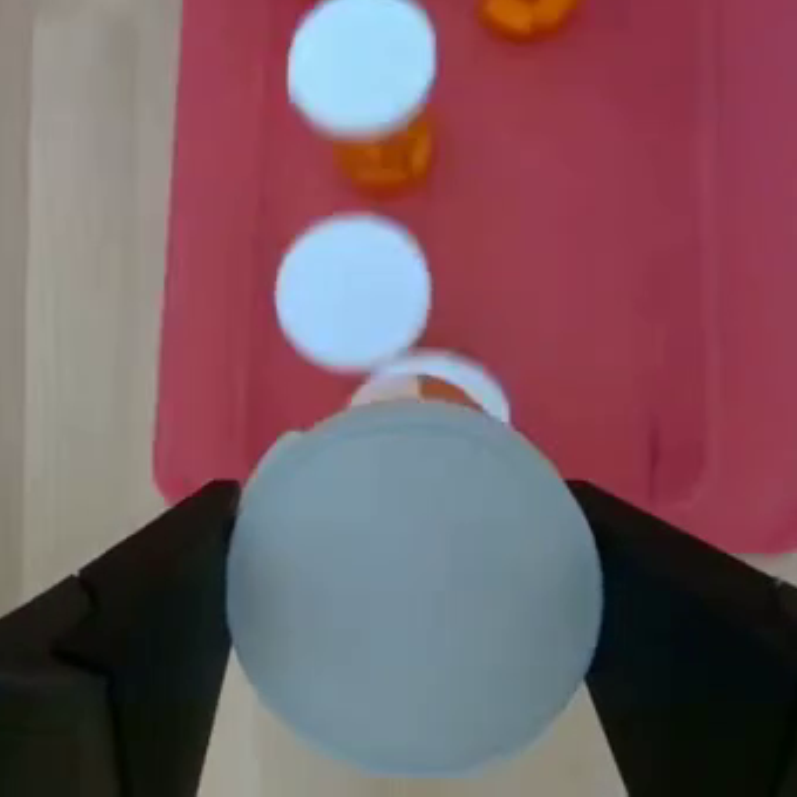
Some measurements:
How far away from the fingertips is the white cap near x=359, y=73? Give it in centimetres. Reply in plain English. Answer: 16.2 centimeters.
